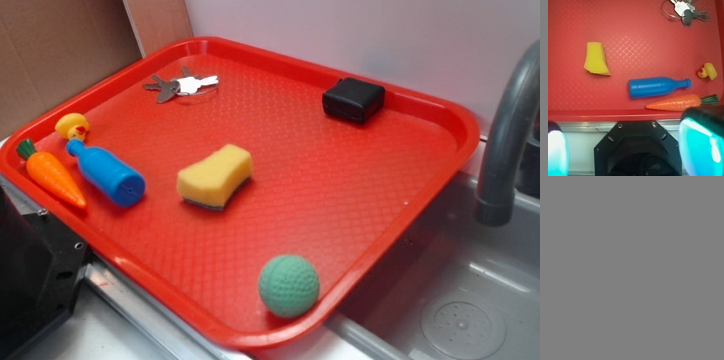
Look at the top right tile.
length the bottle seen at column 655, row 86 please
10.8cm or so.
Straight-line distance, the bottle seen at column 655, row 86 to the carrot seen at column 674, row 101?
Approximately 4.3cm.
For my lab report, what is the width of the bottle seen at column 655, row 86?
Approximately 3.0cm.
